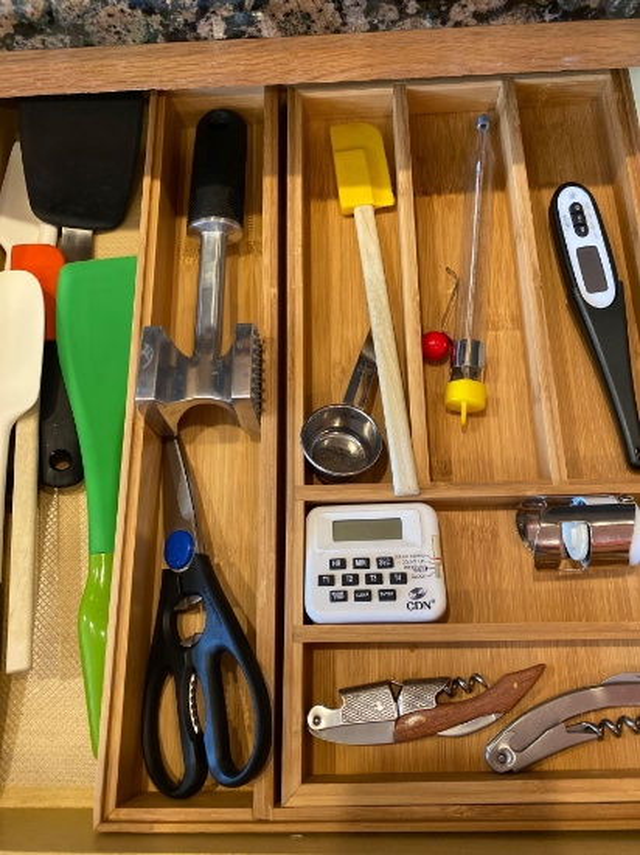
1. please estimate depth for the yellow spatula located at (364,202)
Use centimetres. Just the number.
71.3
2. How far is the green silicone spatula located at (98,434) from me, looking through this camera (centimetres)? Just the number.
65.7
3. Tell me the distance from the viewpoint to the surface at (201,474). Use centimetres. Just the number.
67.1
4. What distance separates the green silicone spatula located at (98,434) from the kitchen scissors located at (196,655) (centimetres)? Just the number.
13.6
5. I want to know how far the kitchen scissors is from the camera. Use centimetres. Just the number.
60.9
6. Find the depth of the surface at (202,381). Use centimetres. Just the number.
63.9
